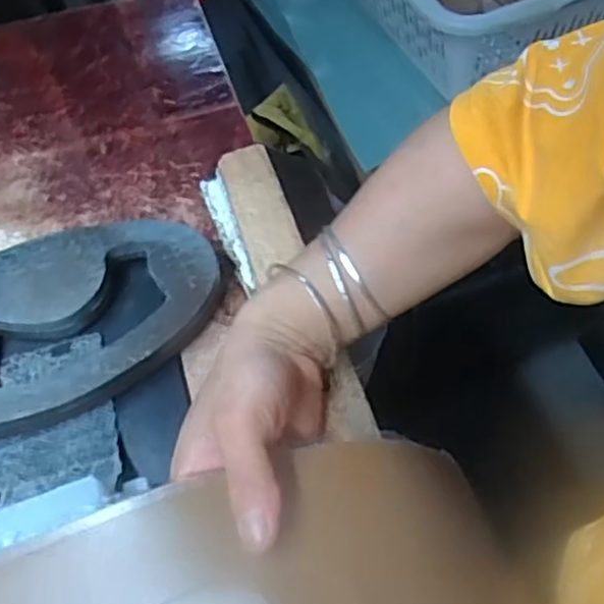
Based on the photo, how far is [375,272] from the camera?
1.130 ft

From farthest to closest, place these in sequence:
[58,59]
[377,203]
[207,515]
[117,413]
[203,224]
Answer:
[58,59], [203,224], [117,413], [377,203], [207,515]

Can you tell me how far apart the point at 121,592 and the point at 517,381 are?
1094mm

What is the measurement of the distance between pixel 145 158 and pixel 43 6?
0.919m

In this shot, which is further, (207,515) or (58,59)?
(58,59)

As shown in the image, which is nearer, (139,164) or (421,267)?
(421,267)

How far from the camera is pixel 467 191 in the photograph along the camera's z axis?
33.7cm

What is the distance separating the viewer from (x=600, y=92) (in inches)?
11.01

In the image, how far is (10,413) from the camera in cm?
37.6

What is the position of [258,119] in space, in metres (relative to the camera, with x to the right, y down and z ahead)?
(-0.072, -0.312, 1.156)

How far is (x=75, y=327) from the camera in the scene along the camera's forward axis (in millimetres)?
413

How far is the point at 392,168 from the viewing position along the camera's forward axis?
345 millimetres

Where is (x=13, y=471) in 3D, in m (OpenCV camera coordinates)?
(-0.142, 0.083, 0.376)

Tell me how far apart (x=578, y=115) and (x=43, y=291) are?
30.3 centimetres

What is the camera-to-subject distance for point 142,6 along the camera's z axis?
0.590 meters

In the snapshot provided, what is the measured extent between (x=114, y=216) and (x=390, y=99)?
50.7cm

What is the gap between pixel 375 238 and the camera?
34.3 centimetres

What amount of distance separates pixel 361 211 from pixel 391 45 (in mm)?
619

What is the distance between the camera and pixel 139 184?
1.595ft

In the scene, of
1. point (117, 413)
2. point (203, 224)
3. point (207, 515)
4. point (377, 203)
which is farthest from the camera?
point (203, 224)

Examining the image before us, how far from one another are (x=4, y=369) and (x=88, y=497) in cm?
12.4

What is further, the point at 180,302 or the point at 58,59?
the point at 58,59

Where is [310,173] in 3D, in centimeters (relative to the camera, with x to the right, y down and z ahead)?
(1.2, -16.0, 84.0)
